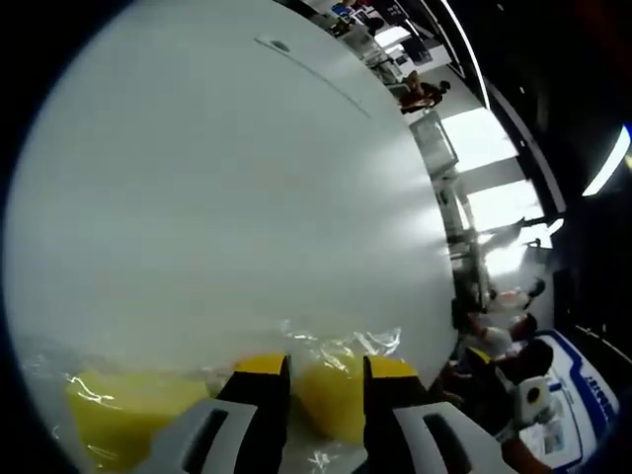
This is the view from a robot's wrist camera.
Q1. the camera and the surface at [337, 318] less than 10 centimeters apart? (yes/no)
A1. no

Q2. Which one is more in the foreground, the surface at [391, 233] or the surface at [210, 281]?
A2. the surface at [210, 281]

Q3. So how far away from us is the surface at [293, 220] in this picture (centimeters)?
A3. 16.2 centimeters

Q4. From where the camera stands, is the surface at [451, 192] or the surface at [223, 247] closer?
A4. the surface at [223, 247]

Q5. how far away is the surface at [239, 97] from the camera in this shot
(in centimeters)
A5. 13.9 centimeters

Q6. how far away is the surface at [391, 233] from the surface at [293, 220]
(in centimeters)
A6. 17.6 centimeters

